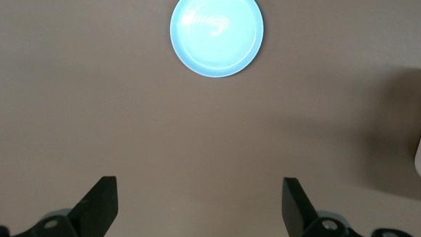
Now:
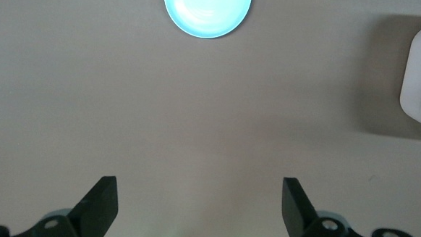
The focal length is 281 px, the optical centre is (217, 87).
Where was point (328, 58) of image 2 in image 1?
[339, 108]
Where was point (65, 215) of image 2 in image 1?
on the gripper
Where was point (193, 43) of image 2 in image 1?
[197, 80]
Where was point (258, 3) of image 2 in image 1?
[269, 44]
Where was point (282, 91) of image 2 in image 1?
[287, 138]
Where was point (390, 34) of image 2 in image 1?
[409, 89]
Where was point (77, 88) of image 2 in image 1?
[75, 114]
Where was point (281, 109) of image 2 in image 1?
[284, 157]
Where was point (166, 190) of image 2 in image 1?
[159, 226]
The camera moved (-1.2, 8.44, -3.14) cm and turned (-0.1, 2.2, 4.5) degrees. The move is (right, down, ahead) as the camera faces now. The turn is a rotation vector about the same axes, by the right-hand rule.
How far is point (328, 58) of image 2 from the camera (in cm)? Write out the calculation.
In image 1: (339, 108)
Lens distortion: small
Without the rotation = (339, 108) rotated by (0.1, -2.2, -4.5) degrees = (328, 98)
Disparity in y = 98 - 58 = 40 px
Pixels from centre = 98 - 87 = 11 px
Depth = (focal length × move down - pixels from centre × move ahead) / disparity = (281 × 8.44 - 11 × (-3.14)) / 40 = (2371.64 - (-34.54)) / 40 = 2406.18 / 40 = 60.2 cm
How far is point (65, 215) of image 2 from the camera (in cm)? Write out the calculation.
In image 1: it moves with the camera, so can't triangulate
Depth ≈ 11.2 cm
